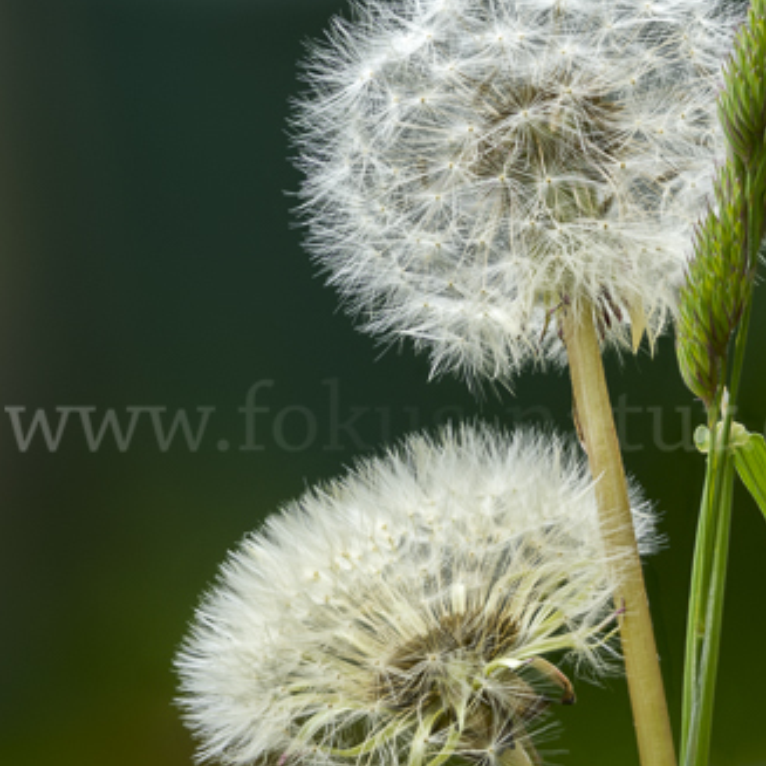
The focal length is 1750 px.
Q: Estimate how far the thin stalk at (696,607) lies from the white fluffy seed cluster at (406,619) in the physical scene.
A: Approx. 2.8 cm
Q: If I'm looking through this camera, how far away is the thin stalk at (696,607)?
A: Approx. 14.7 cm
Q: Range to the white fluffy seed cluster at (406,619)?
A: Approx. 16.0 cm
